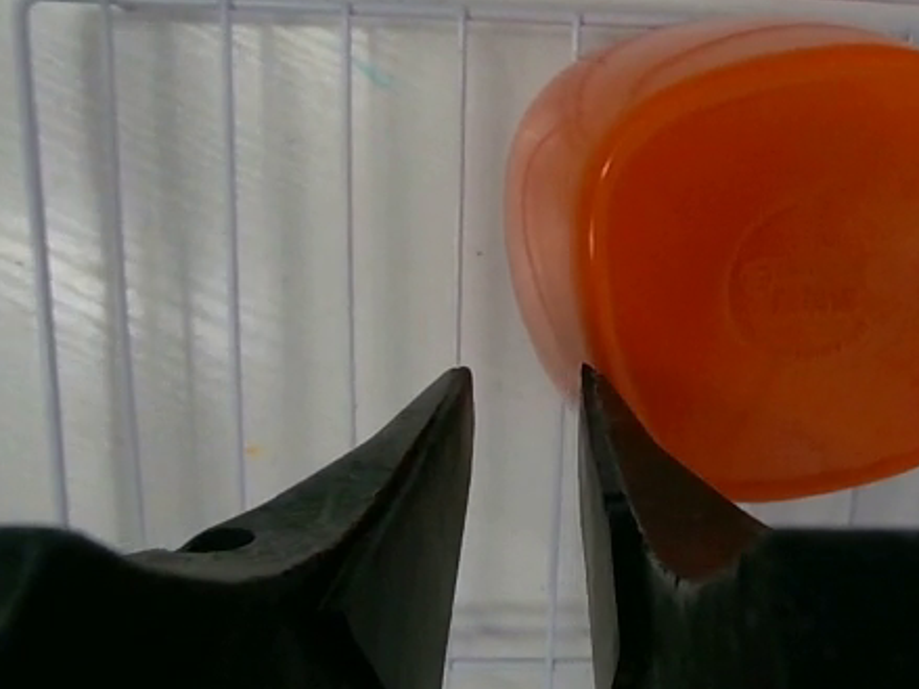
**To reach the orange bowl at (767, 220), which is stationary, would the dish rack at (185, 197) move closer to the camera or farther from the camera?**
closer

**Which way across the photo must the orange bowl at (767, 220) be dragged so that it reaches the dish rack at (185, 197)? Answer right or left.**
left

